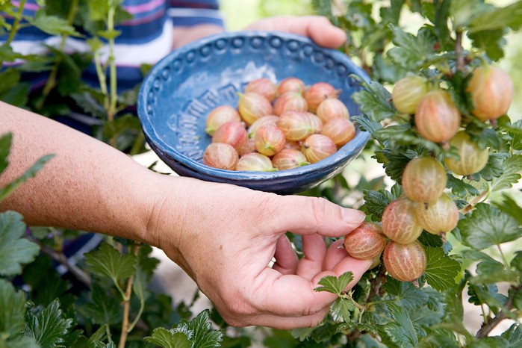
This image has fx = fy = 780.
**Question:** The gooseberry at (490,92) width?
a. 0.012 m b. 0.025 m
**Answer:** b

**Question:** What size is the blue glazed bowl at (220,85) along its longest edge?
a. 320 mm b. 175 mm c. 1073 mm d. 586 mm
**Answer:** b

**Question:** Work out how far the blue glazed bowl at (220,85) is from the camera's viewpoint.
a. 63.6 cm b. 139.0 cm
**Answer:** a

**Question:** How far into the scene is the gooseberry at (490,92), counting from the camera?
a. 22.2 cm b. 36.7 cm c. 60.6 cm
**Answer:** b

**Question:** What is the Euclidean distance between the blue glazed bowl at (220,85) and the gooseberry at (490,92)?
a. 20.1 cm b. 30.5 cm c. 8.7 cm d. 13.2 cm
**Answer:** b

